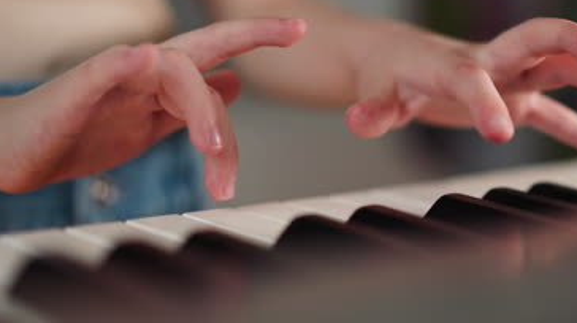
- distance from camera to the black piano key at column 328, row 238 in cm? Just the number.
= 44.6
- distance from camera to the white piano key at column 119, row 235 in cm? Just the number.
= 44.5
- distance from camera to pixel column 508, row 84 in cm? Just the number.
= 60.9
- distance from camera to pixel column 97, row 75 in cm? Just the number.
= 48.0
